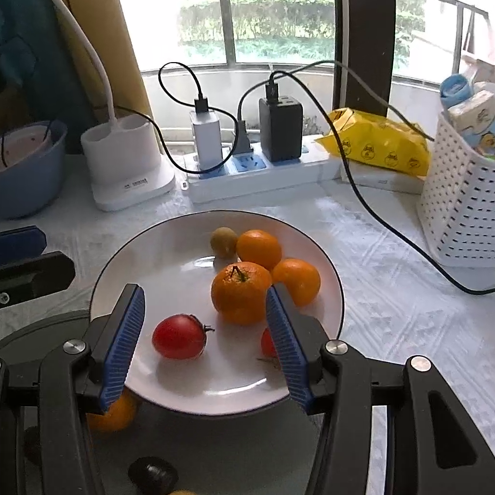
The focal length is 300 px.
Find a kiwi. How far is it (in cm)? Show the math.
Pixel: (224, 242)
Edges: (222, 258), (225, 227)
Span in the image = √((225 − 222)² + (258 − 227)²) = 31 px
Real span ≈ 2.7 cm
Depth = focal length × real span / span in the image = 300 × 2.7 / 31 = 26.1 cm
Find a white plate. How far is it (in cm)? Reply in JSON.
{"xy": [113, 283], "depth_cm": 21.7}
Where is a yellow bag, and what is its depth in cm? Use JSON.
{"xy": [378, 143], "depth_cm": 28.0}
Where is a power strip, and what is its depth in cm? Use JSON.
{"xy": [257, 172], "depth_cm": 31.5}
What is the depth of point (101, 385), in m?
0.066
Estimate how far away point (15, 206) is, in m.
0.307
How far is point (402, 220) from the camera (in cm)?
25.8
